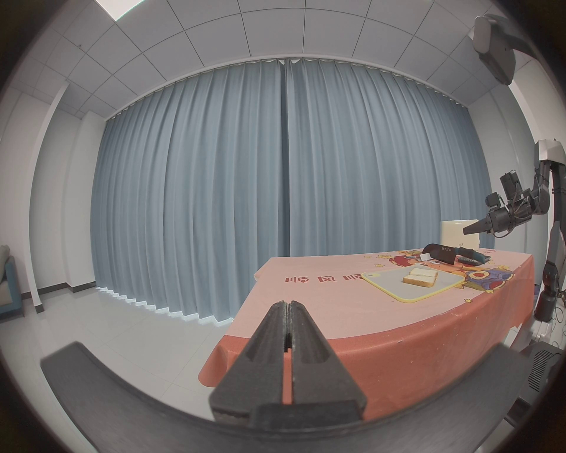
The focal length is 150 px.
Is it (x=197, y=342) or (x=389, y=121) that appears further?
(x=389, y=121)

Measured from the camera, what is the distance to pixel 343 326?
19.6 cm

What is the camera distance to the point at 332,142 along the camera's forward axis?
1206mm

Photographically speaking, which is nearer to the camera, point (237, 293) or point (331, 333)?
point (331, 333)

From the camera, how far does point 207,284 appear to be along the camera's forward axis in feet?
4.212

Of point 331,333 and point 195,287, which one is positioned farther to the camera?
point 195,287

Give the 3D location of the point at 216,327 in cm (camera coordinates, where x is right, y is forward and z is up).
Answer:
(-61.0, 119.3, -93.7)

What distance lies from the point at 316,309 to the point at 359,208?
115.3 centimetres

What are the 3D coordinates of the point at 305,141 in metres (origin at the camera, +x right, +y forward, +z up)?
(0.198, 1.224, 0.739)

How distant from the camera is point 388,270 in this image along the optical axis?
16.48 inches

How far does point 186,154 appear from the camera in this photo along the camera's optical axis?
1.266m

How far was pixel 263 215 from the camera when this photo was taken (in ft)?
4.002

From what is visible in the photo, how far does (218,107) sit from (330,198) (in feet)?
4.587

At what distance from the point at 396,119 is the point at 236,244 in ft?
6.636

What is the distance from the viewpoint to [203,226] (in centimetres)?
127.3

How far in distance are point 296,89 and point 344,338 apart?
1.851 m

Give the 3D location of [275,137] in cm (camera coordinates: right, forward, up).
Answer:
(-5.8, 121.5, 76.3)

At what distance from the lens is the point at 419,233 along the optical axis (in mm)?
1176

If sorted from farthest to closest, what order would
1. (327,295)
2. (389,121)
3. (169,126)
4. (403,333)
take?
(169,126)
(389,121)
(327,295)
(403,333)

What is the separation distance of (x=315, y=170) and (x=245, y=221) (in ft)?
2.318

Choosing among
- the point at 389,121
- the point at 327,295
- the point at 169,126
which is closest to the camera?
the point at 327,295

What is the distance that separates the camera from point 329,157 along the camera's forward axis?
121.4 centimetres

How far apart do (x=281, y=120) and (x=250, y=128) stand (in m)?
0.293
